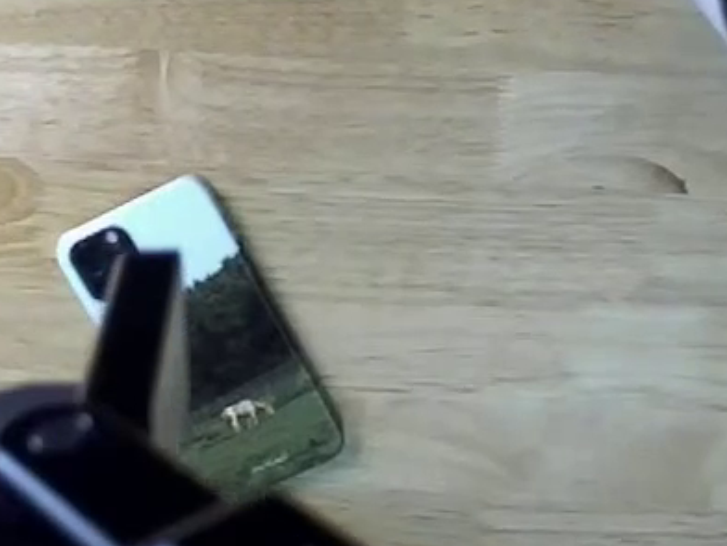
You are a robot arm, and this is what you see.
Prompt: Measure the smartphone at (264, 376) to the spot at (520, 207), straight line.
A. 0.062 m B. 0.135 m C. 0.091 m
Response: B. 0.135 m

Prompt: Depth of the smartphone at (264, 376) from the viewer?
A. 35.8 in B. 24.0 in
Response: B. 24.0 in

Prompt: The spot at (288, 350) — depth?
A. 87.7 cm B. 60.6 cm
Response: B. 60.6 cm

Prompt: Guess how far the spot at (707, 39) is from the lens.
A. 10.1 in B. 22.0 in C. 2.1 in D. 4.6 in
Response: B. 22.0 in

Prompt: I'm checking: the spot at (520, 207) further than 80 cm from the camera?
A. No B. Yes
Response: A. No

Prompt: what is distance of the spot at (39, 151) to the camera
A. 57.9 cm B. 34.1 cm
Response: A. 57.9 cm

